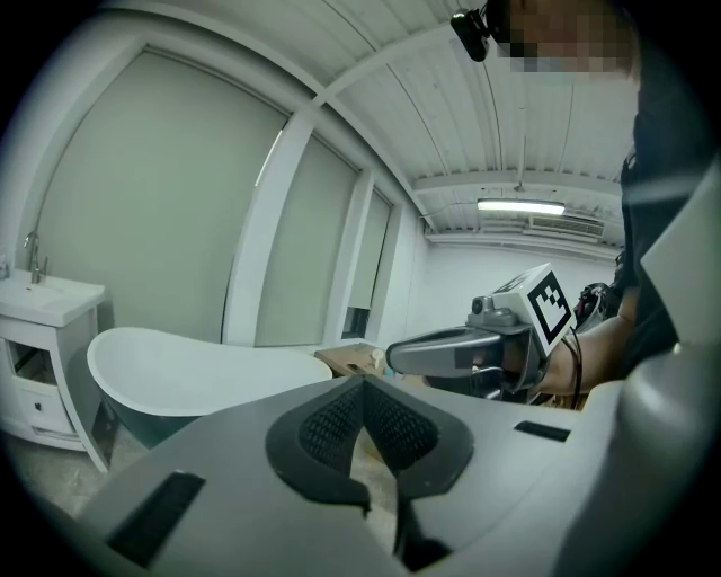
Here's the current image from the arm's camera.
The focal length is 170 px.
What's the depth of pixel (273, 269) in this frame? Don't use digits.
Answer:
one hundred thirty-five centimetres
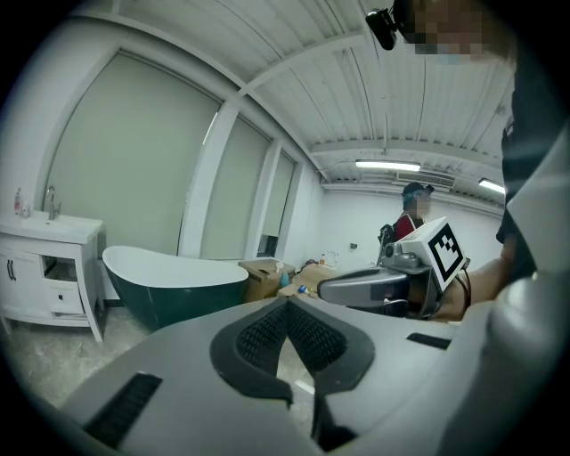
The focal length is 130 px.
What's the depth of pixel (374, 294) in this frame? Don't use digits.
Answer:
twelve centimetres
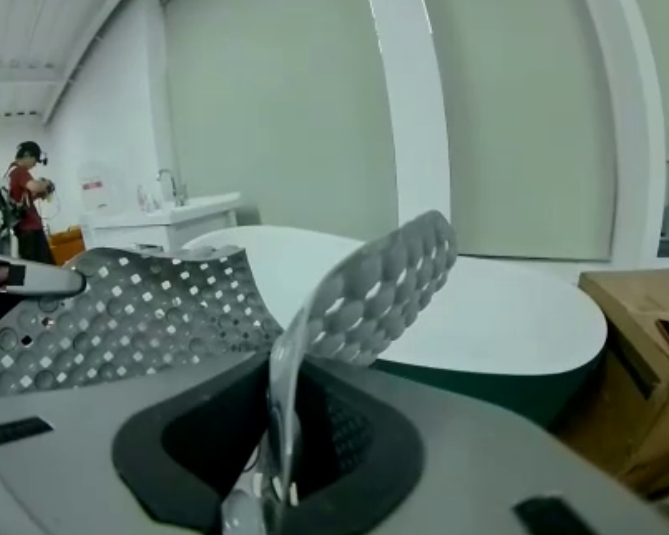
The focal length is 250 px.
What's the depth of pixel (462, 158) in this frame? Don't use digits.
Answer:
one hundred centimetres
